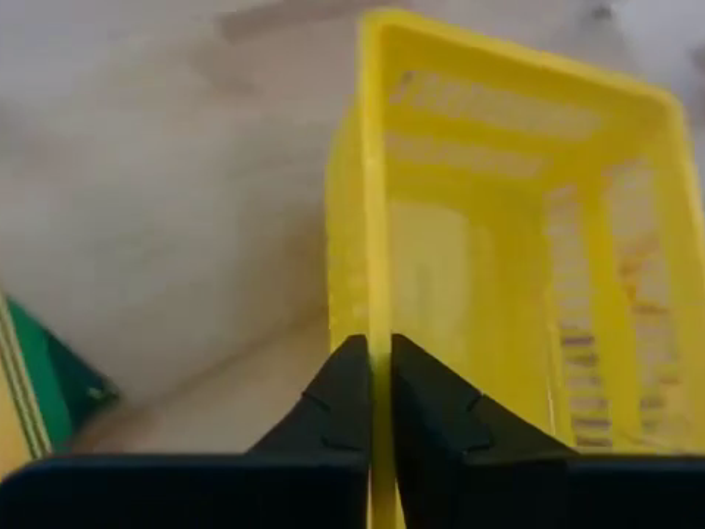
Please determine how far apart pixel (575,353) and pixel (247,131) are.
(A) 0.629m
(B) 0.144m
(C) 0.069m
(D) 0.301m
B

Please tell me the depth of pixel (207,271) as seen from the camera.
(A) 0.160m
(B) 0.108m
A

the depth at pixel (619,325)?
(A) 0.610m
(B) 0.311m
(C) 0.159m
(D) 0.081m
C

